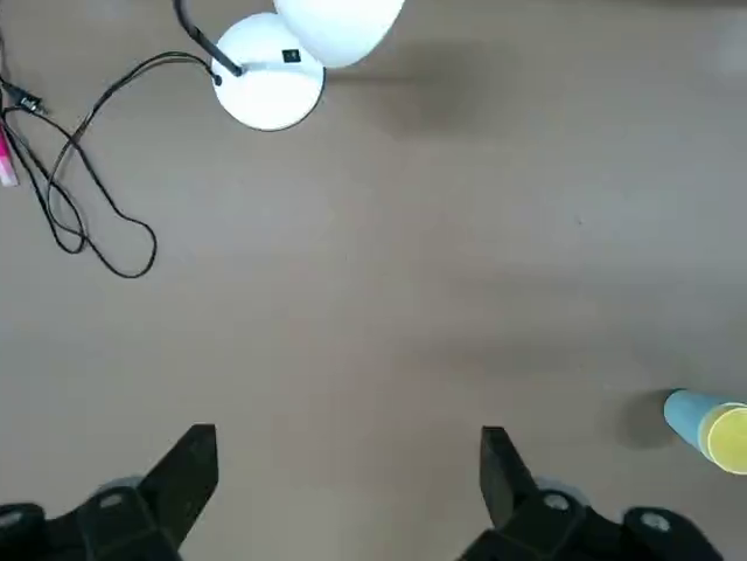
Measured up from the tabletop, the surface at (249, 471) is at 0 inches.
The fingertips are 17 inches off the tabletop.
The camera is 23 inches above the tabletop.
